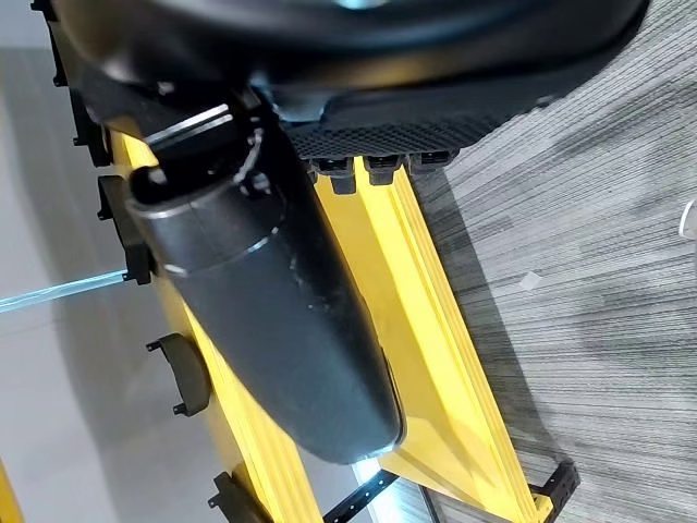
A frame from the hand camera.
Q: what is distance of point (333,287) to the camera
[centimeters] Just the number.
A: 6.9
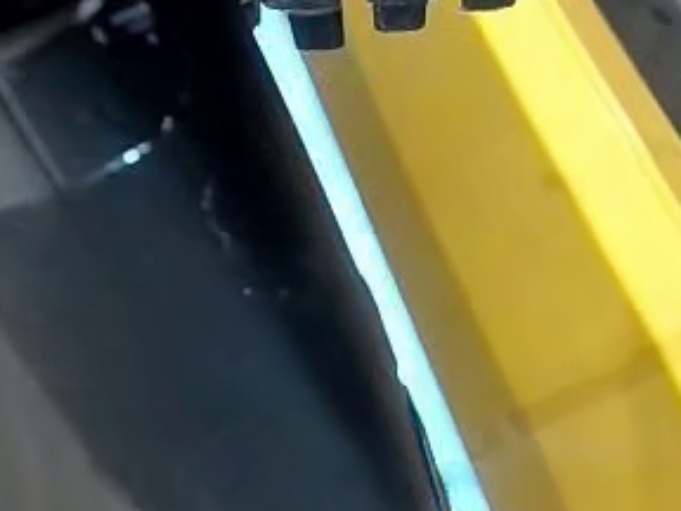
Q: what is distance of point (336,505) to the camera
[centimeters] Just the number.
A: 7.6
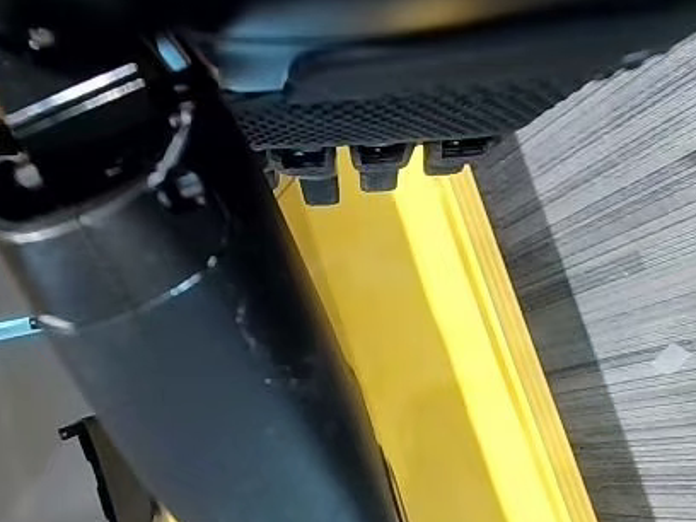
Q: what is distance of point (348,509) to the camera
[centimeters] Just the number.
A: 7.4
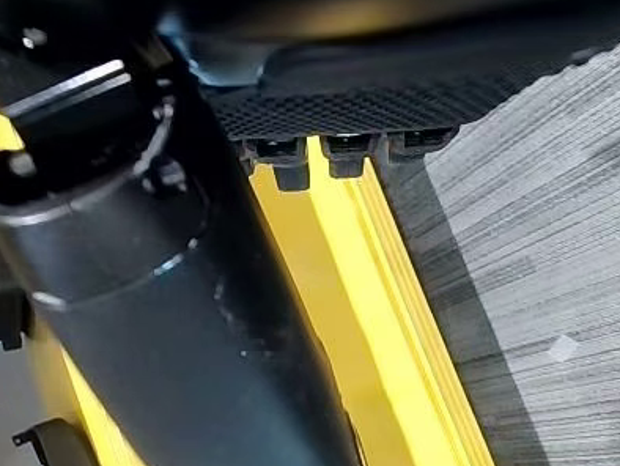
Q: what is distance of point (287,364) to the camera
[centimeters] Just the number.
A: 6.5
